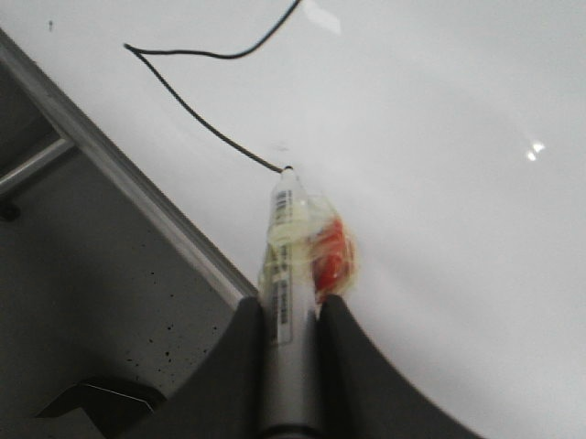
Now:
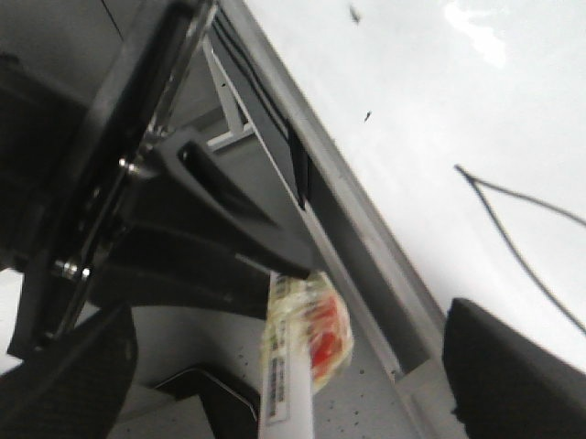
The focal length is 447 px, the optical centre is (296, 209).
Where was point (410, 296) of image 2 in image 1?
[129, 187]
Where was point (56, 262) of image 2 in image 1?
moved
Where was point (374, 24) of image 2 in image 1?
out of view
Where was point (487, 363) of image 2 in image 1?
on the gripper
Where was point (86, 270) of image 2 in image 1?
out of view
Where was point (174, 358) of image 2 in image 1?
[56, 383]
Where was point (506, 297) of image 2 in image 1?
[192, 153]
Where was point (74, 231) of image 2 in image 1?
moved
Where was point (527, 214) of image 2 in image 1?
[182, 68]
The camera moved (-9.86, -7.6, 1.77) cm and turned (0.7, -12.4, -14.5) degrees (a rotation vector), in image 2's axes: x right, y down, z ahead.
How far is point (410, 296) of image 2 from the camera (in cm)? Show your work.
Match in image 1: (129, 187)
Lens distortion: small
Without the rotation = (129, 187) rotated by (-0.7, 12.4, 14.5) degrees = (241, 166)
Shift in x = 241 - 410 = -169 px
Pixels from centre = 241 - 296 = -55 px
Depth = (focal length × move right - pixels from centre × move ahead) / shift = (447 × (-9.86) - (-55) × 1.77) / (-169) = (-4407.42 - (-97.35)) / (-169) = -4310.07 / (-169) = 25.5 cm
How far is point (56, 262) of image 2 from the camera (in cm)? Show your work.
Match in image 1: it moved, so can't triangulate
Depth by eye ≈ 15.2 cm
